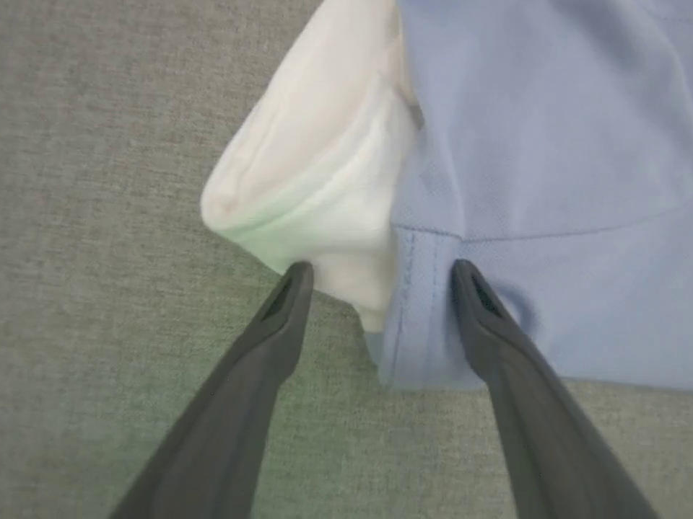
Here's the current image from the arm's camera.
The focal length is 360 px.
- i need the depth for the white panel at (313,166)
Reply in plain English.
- The image puts the white panel at (313,166) at a depth of 9.4 cm.
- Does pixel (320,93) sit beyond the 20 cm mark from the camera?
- no
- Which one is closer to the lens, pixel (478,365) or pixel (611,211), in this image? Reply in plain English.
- Looking at pixel (478,365) and pixel (611,211), what sits nearer the lens is pixel (478,365).
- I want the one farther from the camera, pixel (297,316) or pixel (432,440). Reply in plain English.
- Of pixel (297,316) and pixel (432,440), the one sitting further away is pixel (432,440).
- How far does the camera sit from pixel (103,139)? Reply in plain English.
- From where the picture was taken, pixel (103,139) is about 10.9 cm away.
